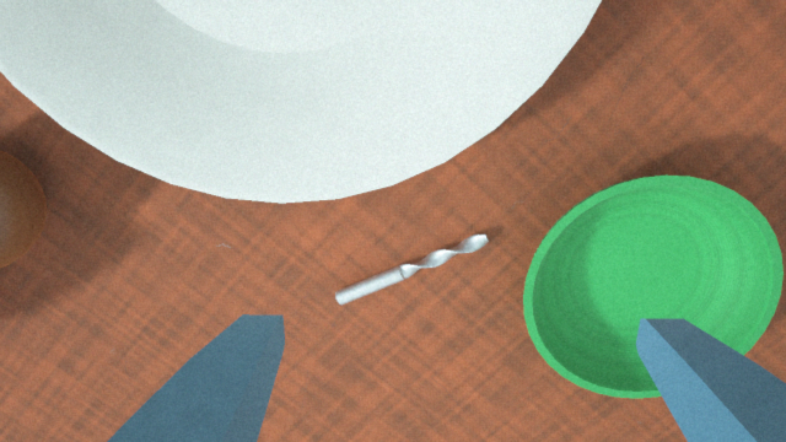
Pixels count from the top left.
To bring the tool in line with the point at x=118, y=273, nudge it left.
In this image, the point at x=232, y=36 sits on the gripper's left.
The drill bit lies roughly eleven centimetres from the fingertips.
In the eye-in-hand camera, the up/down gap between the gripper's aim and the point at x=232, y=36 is four centimetres up.
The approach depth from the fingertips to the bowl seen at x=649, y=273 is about ten centimetres.
